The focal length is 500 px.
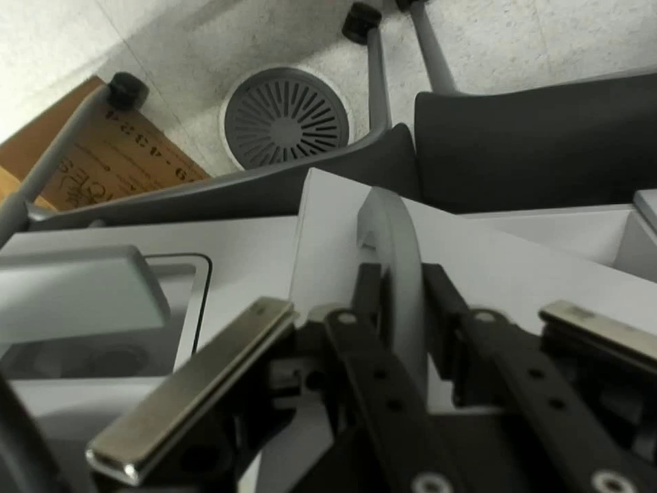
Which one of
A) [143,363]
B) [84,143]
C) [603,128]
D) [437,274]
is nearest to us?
[437,274]

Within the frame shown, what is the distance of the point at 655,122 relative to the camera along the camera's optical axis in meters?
0.374

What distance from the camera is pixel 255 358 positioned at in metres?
0.108

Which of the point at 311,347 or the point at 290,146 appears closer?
the point at 311,347

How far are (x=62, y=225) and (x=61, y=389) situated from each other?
0.228m

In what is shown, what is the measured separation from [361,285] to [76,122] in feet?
2.393

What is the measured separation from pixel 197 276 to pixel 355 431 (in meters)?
0.295

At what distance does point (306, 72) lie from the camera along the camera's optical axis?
0.873 meters

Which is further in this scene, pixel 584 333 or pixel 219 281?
pixel 219 281

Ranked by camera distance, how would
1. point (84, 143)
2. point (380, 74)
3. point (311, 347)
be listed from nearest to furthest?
1. point (311, 347)
2. point (380, 74)
3. point (84, 143)

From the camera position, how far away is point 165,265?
0.378 meters

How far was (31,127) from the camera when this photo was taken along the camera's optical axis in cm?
73.8

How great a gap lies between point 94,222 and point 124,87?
517 millimetres

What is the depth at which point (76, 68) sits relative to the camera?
35.46 inches

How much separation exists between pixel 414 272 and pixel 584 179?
30.3 centimetres

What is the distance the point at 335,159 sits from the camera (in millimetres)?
439

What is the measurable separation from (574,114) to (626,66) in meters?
0.596

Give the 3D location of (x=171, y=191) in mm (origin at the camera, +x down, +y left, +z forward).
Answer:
(-52, 150, 474)

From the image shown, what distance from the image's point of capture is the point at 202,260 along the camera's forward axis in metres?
0.382

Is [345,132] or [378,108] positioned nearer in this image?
[378,108]

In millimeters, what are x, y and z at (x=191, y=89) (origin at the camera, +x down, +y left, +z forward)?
(-287, 250, 912)

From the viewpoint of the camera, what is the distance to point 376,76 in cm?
61.3

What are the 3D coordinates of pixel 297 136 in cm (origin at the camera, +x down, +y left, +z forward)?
(-20.6, 5.9, 93.9)
